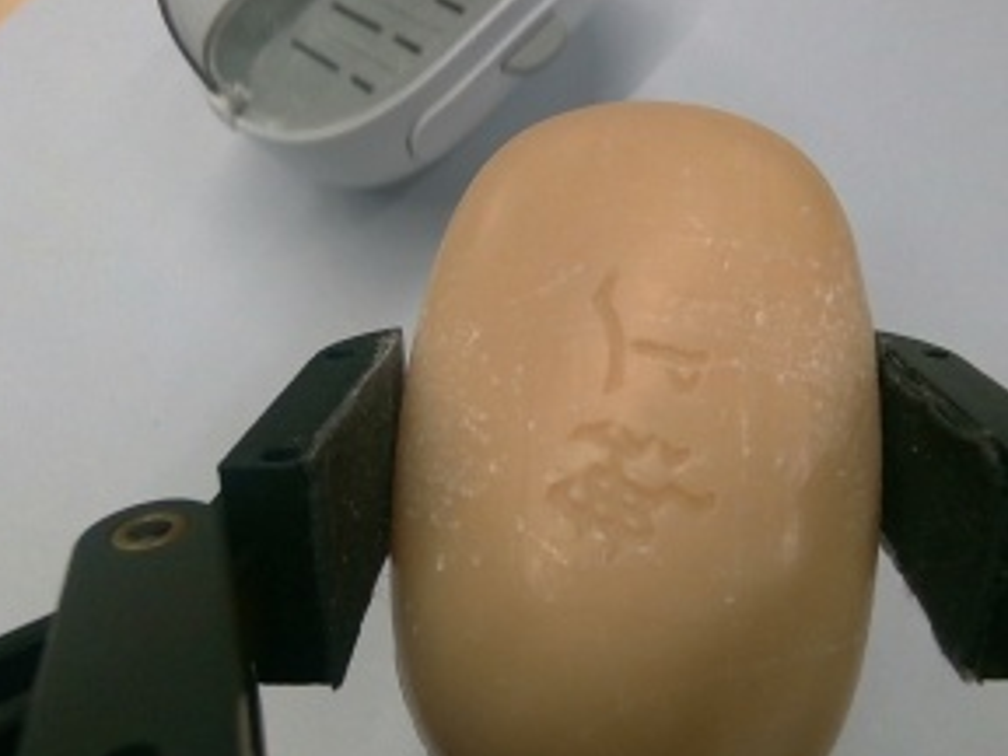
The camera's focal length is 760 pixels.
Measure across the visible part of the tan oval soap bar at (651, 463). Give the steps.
Physical size ≈ 5.3 cm
Edges: (400, 463), (876, 463)
Apparent size = 876 - 400 = 476 px
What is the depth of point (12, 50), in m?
0.262
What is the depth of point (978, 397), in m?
0.082
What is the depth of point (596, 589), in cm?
7.1
